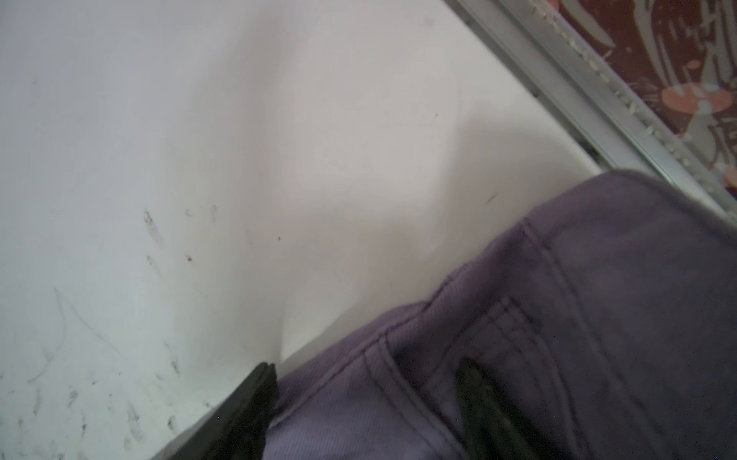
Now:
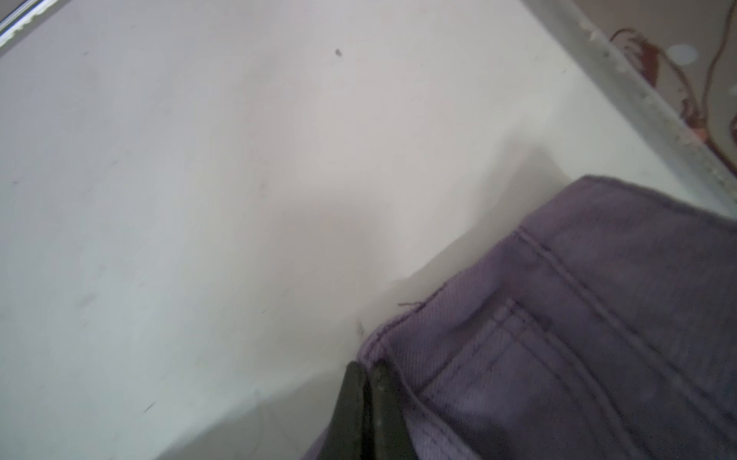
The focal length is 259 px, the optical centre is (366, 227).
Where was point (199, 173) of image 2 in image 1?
out of view
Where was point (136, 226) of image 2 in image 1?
out of view
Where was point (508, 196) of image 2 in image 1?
[269, 69]
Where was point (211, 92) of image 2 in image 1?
out of view
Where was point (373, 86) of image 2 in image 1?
out of view
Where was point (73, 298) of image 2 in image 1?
out of view
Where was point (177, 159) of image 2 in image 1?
out of view
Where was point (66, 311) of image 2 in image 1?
out of view
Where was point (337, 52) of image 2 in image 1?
out of view
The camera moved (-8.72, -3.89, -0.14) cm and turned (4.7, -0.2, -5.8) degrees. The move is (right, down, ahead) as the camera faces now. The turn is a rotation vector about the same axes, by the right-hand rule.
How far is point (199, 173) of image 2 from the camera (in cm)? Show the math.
Same point in image 1: out of view, so can't triangulate
Depth ≈ 10.9 cm
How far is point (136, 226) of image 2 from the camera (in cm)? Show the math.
Same point in image 1: out of view, so can't triangulate
Depth ≈ 10.8 cm
